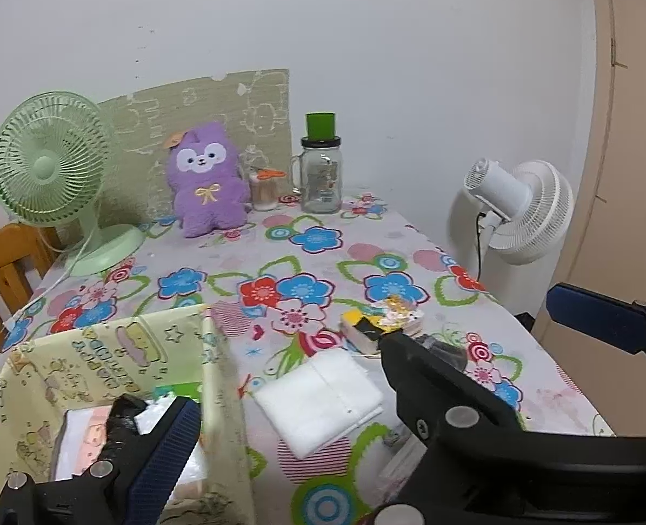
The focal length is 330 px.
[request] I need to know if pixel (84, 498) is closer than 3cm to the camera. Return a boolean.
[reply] False
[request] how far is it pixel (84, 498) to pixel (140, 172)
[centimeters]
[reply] Approximately 68.1cm.
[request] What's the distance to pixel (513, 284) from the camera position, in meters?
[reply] Approximately 1.151m.
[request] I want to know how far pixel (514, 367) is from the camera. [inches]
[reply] Approximately 11.3in.
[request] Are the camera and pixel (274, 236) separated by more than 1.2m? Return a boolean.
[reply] False
